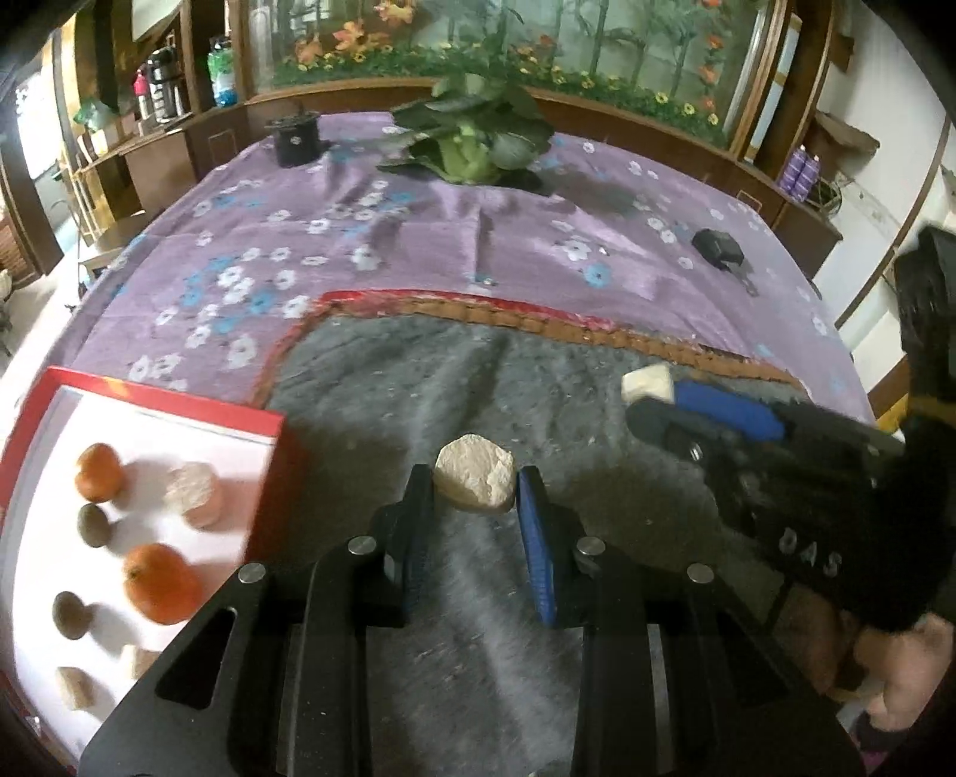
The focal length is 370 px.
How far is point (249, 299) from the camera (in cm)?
21.8
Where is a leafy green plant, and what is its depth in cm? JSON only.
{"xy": [471, 134], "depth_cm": 28.1}
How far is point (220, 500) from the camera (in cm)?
12.6
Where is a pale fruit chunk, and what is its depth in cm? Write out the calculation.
Pixel: (474, 482)
Endpoints: (432, 473), (515, 473)
Size in pixels = 515 - 432 = 83 px
True size ≈ 2.7 cm
Depth = focal length · true size / size in pixels = 370 · 2.7 / 83 = 12.0 cm
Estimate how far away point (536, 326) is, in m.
0.209
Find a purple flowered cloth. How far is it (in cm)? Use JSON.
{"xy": [419, 240], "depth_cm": 26.7}
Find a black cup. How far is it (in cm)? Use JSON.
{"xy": [297, 137], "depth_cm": 32.7}
